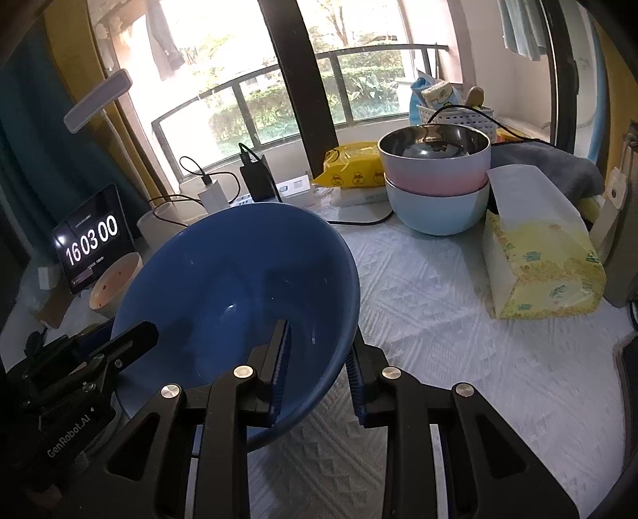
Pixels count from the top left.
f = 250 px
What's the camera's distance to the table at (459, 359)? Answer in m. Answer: 0.148 m
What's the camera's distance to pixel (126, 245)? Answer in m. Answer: 0.394 m
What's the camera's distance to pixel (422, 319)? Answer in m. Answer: 0.185 m
